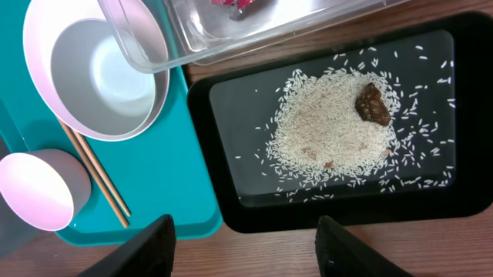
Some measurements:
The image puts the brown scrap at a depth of 252mm.
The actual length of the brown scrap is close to 38mm.
